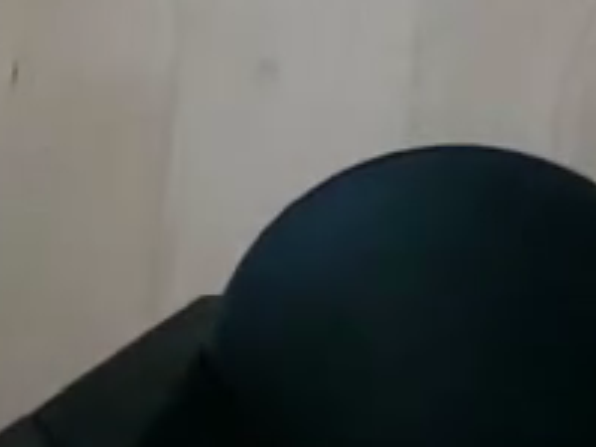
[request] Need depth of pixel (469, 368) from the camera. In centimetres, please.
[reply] 8.3 centimetres
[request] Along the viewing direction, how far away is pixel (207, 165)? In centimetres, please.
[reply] 19.3 centimetres
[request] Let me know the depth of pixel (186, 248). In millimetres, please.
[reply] 194 millimetres
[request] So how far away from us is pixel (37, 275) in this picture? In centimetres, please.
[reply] 20.2 centimetres
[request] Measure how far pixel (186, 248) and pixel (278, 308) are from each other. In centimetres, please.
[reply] 11.0 centimetres
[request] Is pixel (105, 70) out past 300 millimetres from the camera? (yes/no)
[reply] no
